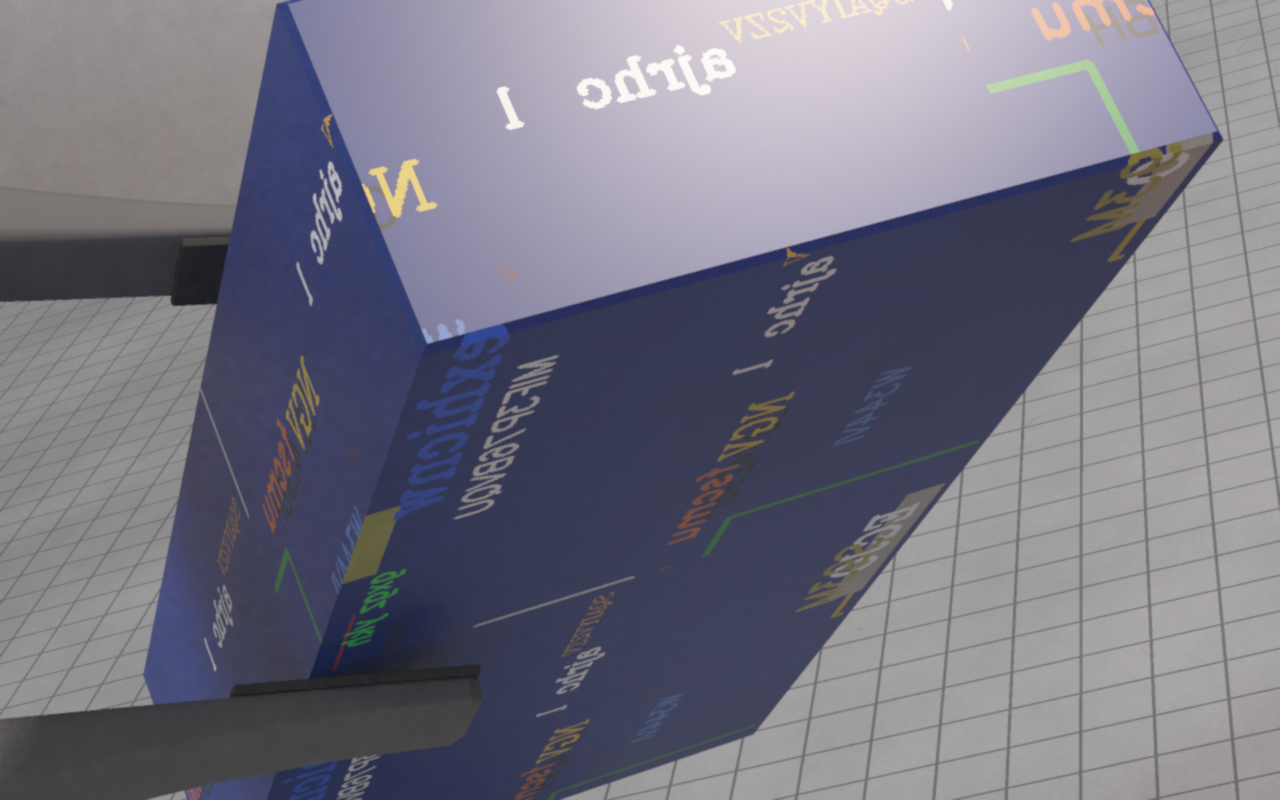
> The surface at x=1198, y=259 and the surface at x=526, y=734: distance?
around 31.2 centimeters
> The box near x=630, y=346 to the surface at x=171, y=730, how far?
around 8.6 centimeters
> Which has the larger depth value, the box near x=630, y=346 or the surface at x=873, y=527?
the surface at x=873, y=527
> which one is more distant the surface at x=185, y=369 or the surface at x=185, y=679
the surface at x=185, y=369
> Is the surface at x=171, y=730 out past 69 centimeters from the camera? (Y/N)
N
